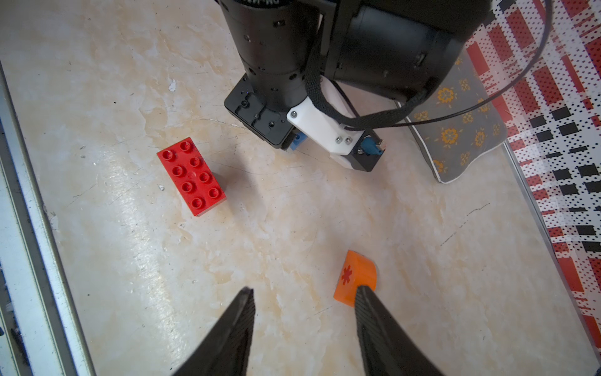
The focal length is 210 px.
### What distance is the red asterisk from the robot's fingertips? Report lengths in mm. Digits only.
205

